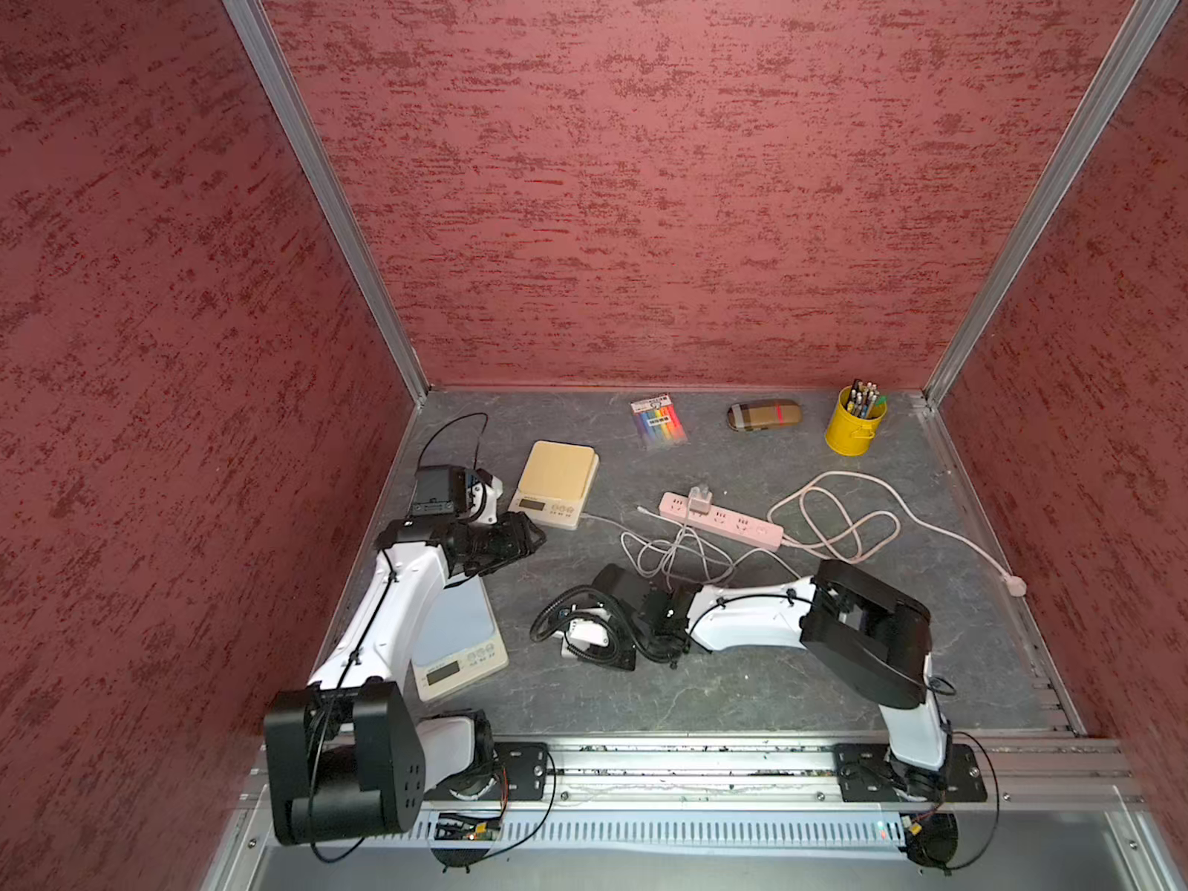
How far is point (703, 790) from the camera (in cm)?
74.6
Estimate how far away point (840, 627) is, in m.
0.495
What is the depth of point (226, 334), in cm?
70.2
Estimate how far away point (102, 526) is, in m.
0.545
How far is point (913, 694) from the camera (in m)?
0.481
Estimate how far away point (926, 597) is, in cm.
92.8
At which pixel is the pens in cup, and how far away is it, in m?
(863, 399), 0.992 m
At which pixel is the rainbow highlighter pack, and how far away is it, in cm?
(659, 421), 115.1 cm
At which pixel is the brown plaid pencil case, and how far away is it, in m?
(766, 412), 1.177 m
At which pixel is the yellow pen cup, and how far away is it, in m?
(849, 434), 1.071 m
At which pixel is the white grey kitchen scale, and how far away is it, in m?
(474, 650), 0.846 m
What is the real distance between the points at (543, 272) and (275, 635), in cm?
74.3
